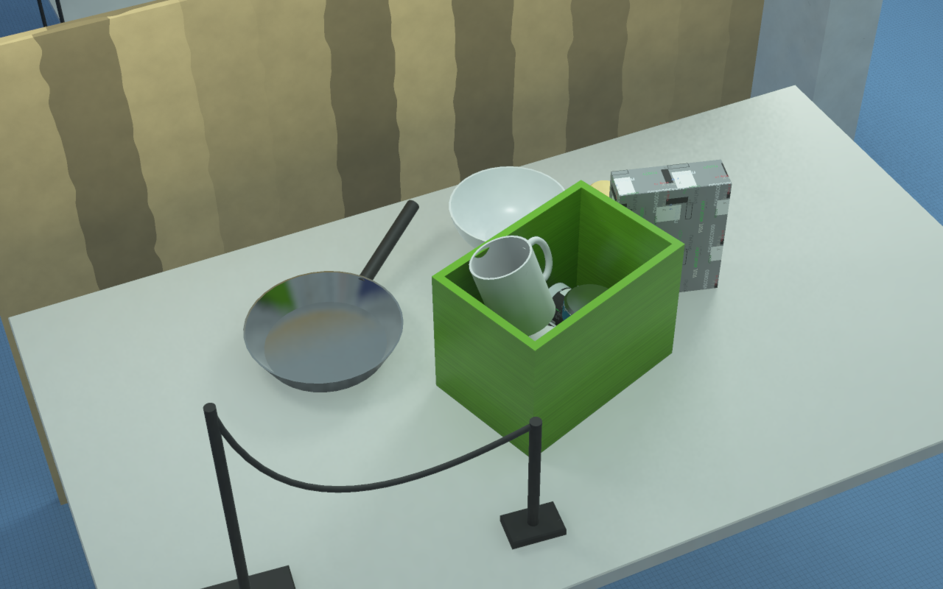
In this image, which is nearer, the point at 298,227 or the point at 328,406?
the point at 328,406

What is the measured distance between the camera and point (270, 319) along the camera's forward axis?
2.30m

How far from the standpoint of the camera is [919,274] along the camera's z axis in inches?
93.50

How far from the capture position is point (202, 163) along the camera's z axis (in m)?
2.48

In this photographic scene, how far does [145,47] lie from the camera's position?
7.518 feet

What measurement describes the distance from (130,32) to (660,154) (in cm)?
92.3

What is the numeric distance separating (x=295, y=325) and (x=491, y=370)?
0.38m

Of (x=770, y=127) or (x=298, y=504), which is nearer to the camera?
(x=298, y=504)

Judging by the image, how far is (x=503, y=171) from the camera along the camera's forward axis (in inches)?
97.15

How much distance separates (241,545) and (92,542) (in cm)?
28.5

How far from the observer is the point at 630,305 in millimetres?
2081

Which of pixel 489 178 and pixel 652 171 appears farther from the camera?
pixel 489 178

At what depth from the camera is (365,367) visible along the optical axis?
2236 millimetres

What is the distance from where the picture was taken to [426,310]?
232.8cm

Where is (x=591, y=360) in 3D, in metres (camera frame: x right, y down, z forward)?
(0.167, 0.092, 2.081)

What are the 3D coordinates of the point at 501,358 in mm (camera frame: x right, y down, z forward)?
(41, 86, 2030)

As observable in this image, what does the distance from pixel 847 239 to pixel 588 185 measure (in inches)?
19.92
